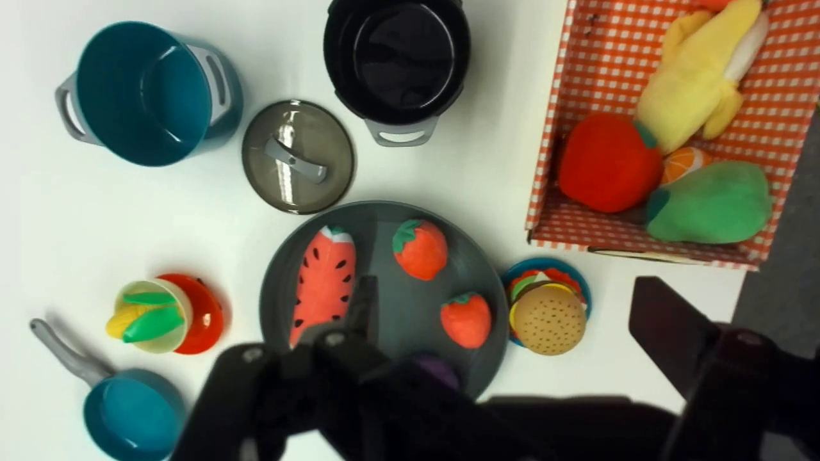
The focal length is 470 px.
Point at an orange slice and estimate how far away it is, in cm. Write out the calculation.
Location: (683, 163)
Endpoints: (664, 171), (703, 151)
Span in the image = √((703 - 664)² + (171 - 151)²) = 44 px
Physical span ≈ 3.4 cm
Depth = focal length · physical span / span in the image = 470 · 3.4 / 44 = 36.3 cm
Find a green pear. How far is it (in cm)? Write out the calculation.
Location: (715, 202)
Endpoints: (709, 165), (709, 244)
Span in the image = 244 - 165 = 79 px
Physical span ≈ 5.8 cm
Depth = focal length · physical span / span in the image = 470 · 5.8 / 79 = 34.5 cm
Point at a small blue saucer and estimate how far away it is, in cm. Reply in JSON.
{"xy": [545, 262], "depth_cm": 46.0}
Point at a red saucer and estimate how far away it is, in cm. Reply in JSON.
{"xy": [209, 314], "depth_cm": 50.2}
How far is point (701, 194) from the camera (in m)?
0.337
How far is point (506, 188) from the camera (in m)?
0.455
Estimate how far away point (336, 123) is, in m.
0.448
